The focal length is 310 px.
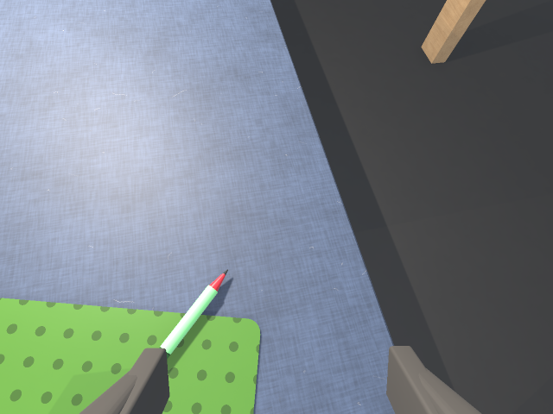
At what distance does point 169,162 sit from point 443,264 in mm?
945

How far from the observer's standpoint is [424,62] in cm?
139.7

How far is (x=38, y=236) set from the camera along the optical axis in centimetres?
27.6

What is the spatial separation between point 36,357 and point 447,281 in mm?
1016

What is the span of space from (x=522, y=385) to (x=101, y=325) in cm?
107.8

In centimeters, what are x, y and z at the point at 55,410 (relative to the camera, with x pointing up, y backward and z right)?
(-14.6, -22.1, -15.8)

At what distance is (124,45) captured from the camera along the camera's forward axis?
391 millimetres

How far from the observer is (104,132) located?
0.331m

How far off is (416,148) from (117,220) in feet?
3.743

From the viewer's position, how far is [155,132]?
1.103ft

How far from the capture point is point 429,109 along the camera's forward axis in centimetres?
126.9

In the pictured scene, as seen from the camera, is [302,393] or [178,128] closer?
[302,393]

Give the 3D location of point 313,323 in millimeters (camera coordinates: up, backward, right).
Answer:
(-99, -262, 31)

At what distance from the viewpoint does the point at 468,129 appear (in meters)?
1.237

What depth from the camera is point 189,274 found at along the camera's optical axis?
0.892 feet

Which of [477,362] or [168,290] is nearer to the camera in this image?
[168,290]

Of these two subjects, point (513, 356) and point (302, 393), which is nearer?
point (302, 393)
